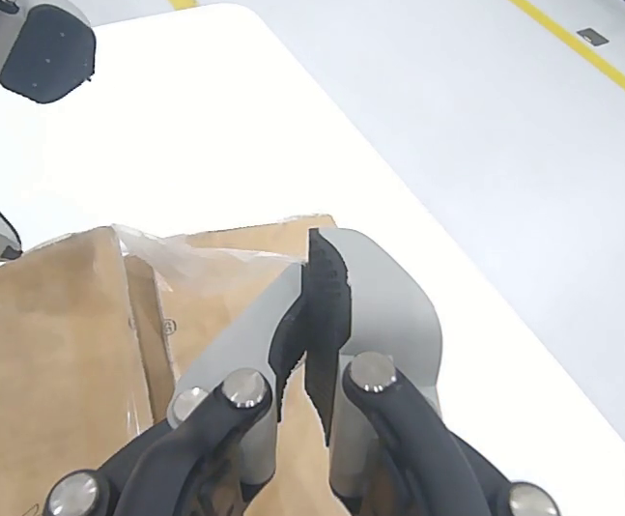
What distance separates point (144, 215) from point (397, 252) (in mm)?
269

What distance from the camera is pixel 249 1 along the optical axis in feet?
5.85

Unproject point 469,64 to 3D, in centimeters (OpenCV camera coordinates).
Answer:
(58.1, -73.1, 175.4)

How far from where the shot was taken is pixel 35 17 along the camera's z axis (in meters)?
0.21

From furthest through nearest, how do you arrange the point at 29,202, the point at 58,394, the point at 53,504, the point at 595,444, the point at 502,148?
1. the point at 502,148
2. the point at 29,202
3. the point at 595,444
4. the point at 58,394
5. the point at 53,504

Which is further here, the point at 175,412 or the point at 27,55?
the point at 27,55

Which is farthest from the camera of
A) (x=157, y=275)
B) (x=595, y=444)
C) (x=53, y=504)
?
(x=595, y=444)

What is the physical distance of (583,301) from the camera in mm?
1235

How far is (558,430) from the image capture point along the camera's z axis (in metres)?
0.41

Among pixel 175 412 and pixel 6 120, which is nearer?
pixel 175 412

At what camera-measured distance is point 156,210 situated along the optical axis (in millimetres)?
491

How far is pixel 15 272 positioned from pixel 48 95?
97 millimetres

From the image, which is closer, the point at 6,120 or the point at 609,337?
the point at 6,120

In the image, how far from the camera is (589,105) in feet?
5.66

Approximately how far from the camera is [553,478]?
387 millimetres

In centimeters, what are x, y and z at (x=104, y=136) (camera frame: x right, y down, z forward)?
(-24.7, -14.0, 53.7)

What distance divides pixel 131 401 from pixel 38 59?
0.18m

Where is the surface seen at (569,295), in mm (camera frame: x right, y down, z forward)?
(685, 104, 1238)

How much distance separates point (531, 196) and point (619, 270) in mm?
328

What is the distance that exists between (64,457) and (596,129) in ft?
6.28

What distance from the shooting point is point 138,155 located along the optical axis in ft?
1.74

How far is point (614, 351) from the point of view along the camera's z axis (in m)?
1.17
